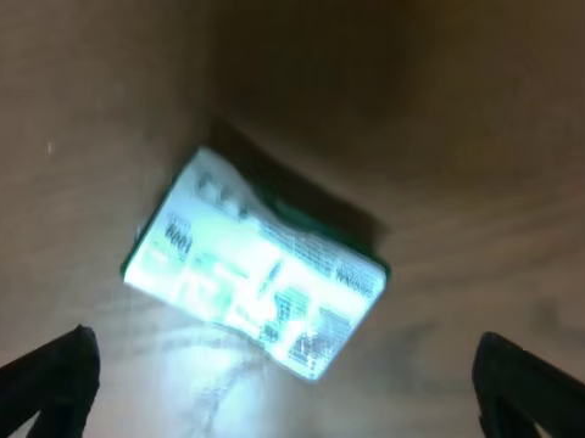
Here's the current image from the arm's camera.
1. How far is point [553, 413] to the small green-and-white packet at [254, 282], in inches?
roughly 3.7 in
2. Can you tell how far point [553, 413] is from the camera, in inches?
roughly 2.7 in
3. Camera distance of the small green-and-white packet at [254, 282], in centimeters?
roughly 14.1 cm
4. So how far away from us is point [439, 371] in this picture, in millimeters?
roughly 188 mm
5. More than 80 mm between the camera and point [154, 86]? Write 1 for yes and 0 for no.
1
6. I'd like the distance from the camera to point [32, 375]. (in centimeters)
roughly 7.1 cm
